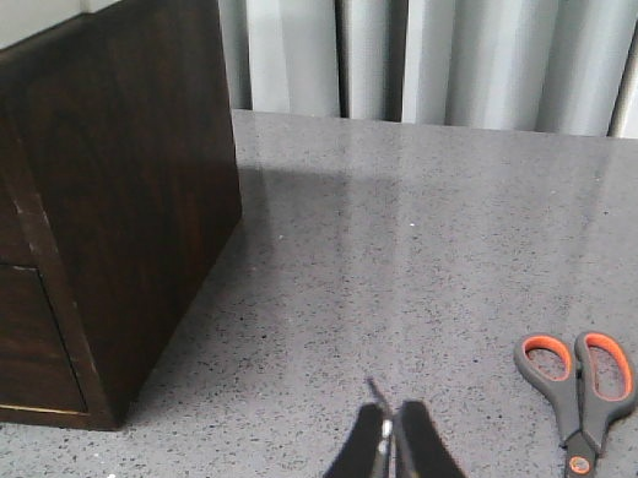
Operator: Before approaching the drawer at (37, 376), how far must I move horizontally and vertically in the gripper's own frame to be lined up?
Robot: left 7.5 in, down 3.6 in
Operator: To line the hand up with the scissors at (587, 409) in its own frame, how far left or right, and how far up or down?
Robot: right 4.6 in, down 5.2 in
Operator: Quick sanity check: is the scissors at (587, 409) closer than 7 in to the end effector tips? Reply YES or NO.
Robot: NO
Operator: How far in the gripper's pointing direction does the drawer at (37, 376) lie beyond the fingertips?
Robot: 7.4 in
